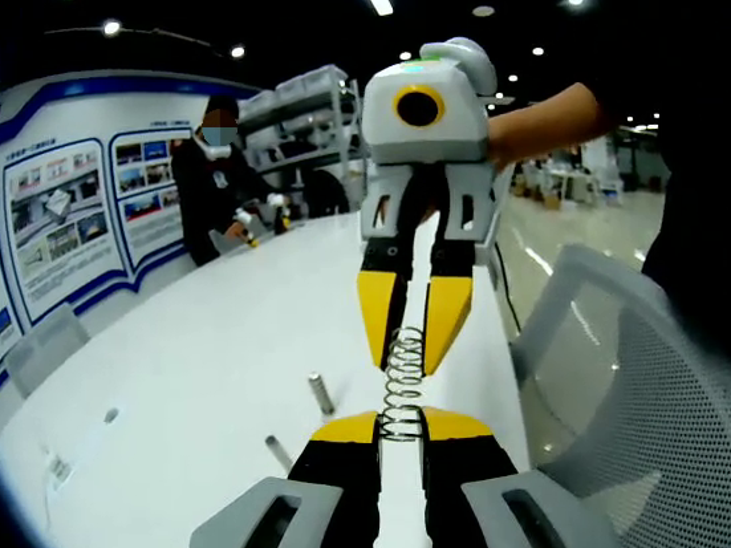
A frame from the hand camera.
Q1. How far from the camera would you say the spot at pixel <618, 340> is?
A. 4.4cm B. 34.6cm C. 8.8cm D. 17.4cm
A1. D.

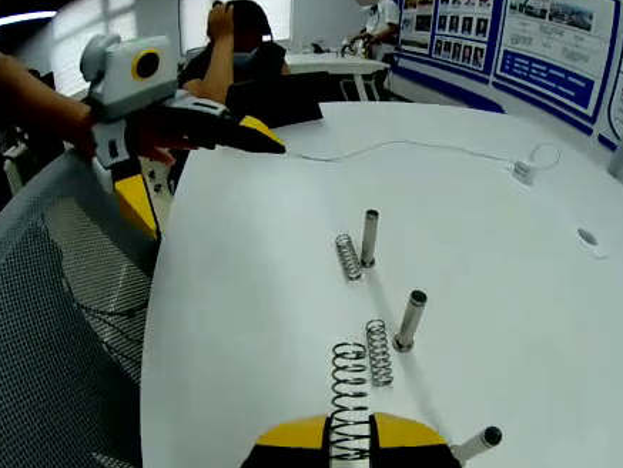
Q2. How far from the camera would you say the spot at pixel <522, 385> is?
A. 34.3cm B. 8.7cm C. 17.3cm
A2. C.

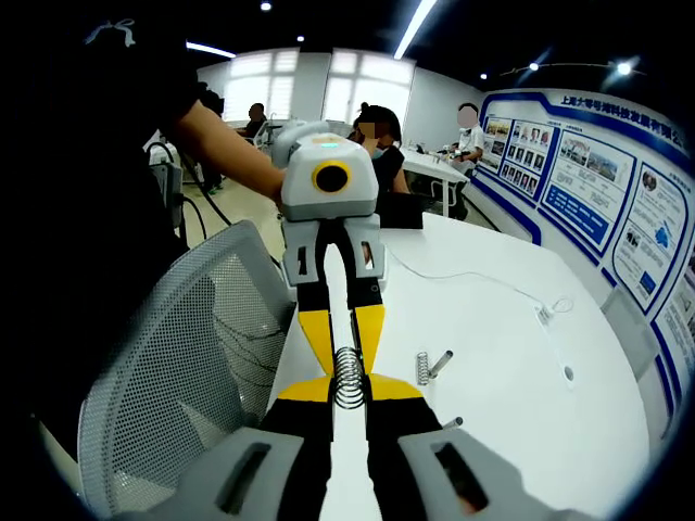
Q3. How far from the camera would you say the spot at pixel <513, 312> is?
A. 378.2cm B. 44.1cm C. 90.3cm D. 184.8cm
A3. B.

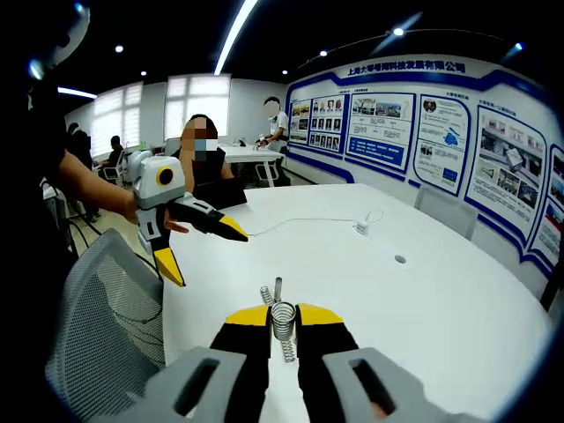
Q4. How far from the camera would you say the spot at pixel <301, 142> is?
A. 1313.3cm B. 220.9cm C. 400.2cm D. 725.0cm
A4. C.

